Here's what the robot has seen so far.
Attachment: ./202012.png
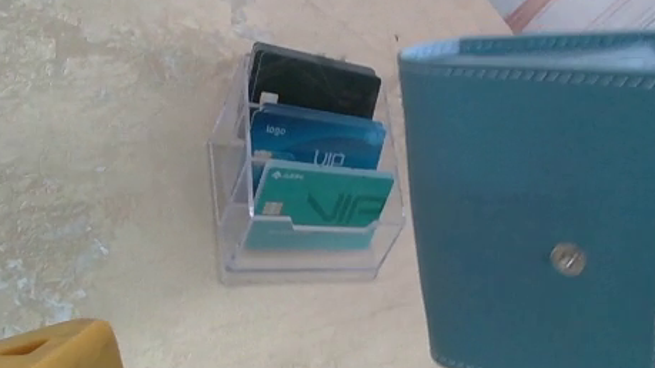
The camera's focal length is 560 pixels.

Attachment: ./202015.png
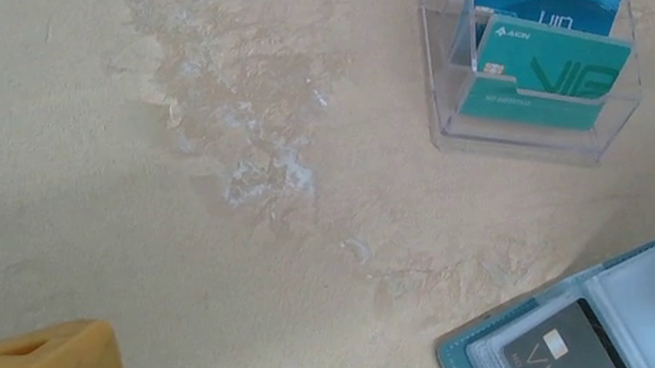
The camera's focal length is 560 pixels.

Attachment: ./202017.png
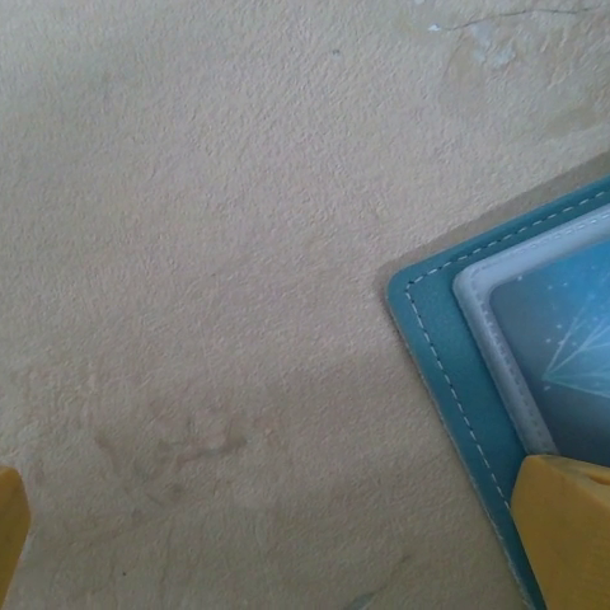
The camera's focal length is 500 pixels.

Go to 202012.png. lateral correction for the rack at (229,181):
left
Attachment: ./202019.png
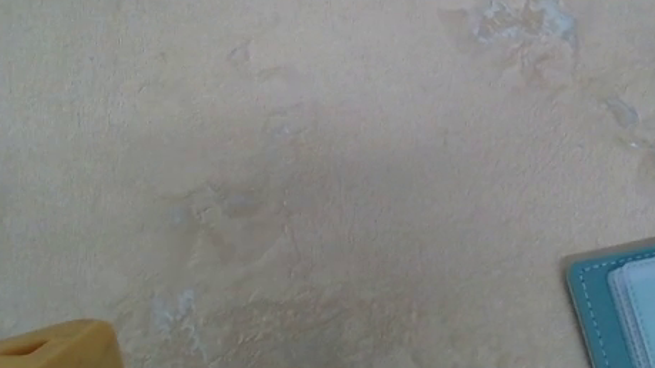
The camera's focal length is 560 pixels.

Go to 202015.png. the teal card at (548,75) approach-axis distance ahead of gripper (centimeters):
21.2
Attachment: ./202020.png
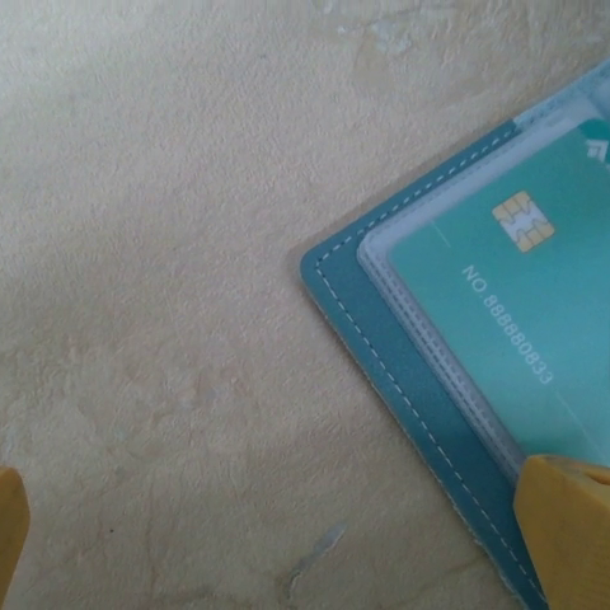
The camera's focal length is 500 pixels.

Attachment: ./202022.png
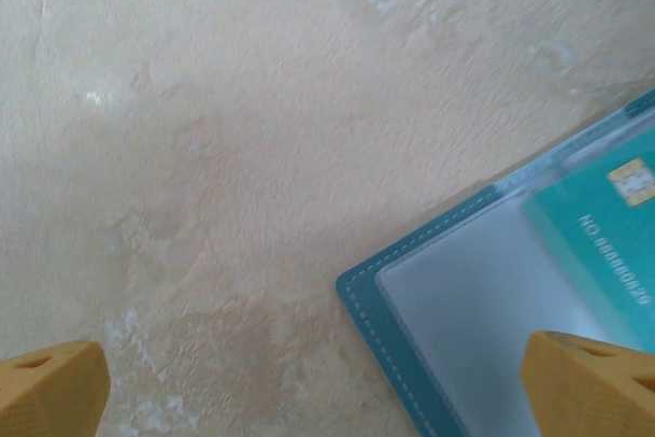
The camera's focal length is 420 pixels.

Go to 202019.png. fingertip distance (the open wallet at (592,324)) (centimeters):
11.3
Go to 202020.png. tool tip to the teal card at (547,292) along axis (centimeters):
2.1
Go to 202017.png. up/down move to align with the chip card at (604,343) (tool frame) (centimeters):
2.5 up
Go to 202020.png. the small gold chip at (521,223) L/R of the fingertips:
right
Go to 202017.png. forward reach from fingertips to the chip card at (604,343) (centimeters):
0.9
